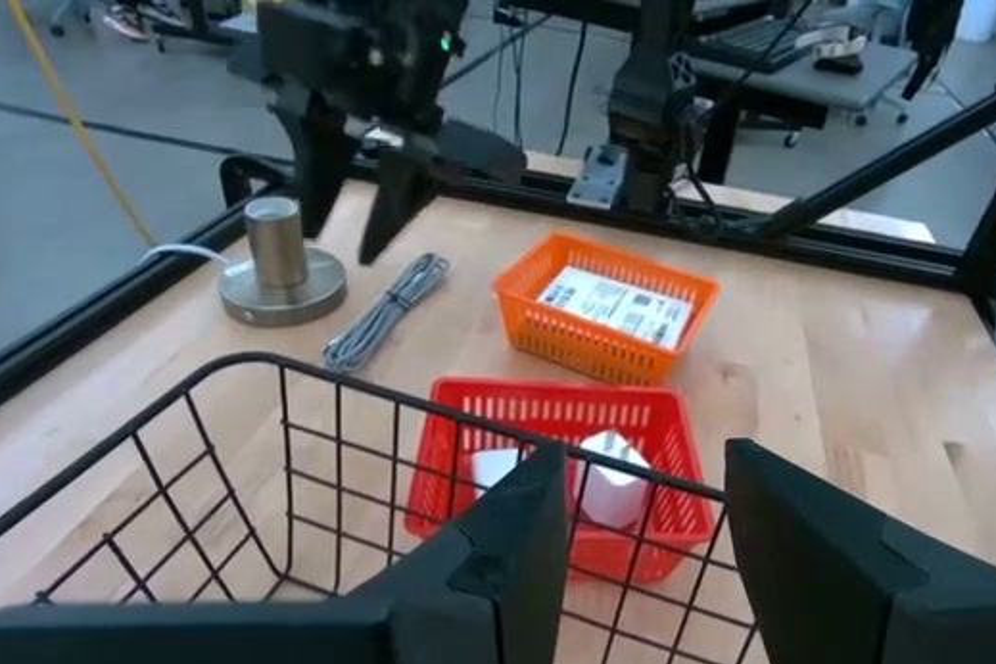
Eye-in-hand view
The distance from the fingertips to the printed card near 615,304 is forty centimetres.
